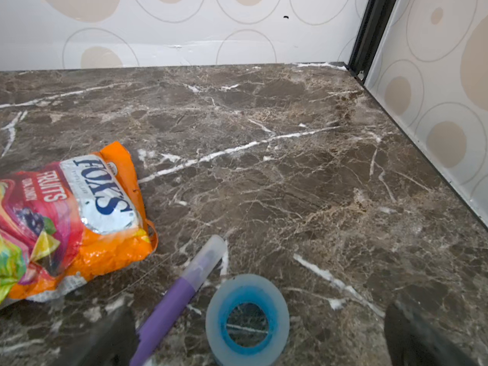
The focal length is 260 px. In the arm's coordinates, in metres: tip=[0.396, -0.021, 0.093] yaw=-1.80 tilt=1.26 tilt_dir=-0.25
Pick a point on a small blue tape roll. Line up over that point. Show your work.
Small blue tape roll: pixel (248, 358)
Spot straight below the gripper: (253, 361)
Offset right in the picture ≈ -0.003 m
Offset up in the picture ≈ 0.001 m
Picture right, in the arm's axes = (cos(yaw), sin(yaw)) = (cos(-1.80), sin(-1.80)) = (-0.227, -0.974)
Picture up, in the arm's axes = (-sin(yaw), cos(yaw)) = (0.974, -0.227)
Move = offset right * picture right + offset up * picture up = -0.003 * (-0.227, -0.974) + 0.001 * (0.974, -0.227) = (0.002, 0.003) m
Goal = tip + move = (0.396, -0.021) + (0.002, 0.003) = (0.398, -0.018) m
Length of the move = sqrt(0.002^2 + 0.003^2) = 0.004 m
Lined up before moving (within 0.02 m)? 0.004 < 0.02, so yes
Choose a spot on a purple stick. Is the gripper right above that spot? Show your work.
Purple stick: pixel (171, 300)
Spot straight below the gripper: (253, 361)
Offset right in the picture ≈ -0.052 m
Offset up in the picture ≈ 0.030 m
Picture right, in the arm's axes = (cos(yaw), sin(yaw)) = (cos(-1.80), sin(-1.80)) = (-0.227, -0.974)
Picture up, in the arm's axes = (-sin(yaw), cos(yaw)) = (0.974, -0.227)
Move = offset right * picture right + offset up * picture up = -0.052 * (-0.227, -0.974) + 0.030 * (0.974, -0.227) = (0.041, 0.044) m
Goal = tip + move = (0.396, -0.021) + (0.041, 0.044) = (0.437, 0.023) m
Length of the move = sqrt(0.041^2 + 0.044^2) = 0.060 m
Lined up (within 0.02 m)? 0.060 >= 0.02, so no
